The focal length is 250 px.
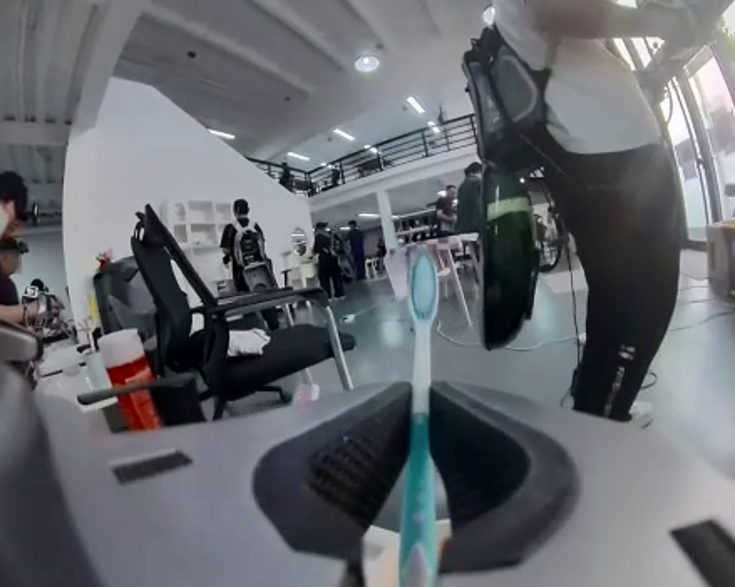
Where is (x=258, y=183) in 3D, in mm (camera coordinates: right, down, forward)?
(-1996, -1887, 4181)

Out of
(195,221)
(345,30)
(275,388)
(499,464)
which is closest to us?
(499,464)

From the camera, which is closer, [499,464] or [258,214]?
[499,464]

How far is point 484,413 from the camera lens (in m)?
0.076

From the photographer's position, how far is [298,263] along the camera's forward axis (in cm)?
471.4

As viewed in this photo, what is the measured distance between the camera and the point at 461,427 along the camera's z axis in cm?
8.5

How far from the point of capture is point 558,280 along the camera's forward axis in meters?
2.501

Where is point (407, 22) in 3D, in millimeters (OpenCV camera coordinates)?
(547, -5734, 3544)

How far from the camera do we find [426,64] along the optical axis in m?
4.293

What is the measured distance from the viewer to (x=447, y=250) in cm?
179.6

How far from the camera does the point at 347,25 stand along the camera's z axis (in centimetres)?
374.5

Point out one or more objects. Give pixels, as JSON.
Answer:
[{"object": "teal toothbrush", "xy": [421, 308]}]

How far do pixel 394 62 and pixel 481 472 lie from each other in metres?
6.901

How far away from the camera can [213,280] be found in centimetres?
338.2

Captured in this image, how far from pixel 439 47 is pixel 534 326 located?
6232mm

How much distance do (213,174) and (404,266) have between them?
3.323 metres

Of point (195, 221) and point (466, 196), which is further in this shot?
point (195, 221)

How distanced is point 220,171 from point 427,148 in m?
4.566
